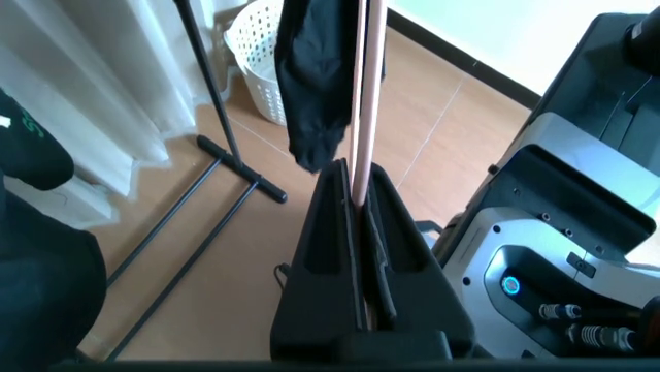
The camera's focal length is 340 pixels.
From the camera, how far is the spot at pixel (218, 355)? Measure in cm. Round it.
99 centimetres or so.

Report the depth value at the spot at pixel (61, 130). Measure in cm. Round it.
Somewhere near 81 centimetres.

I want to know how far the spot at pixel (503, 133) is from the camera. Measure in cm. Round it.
Close to 139 centimetres.

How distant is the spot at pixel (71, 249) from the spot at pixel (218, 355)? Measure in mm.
Looks like 700 millimetres.

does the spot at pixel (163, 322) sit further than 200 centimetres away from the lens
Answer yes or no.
No

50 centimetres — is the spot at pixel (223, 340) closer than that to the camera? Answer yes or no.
No

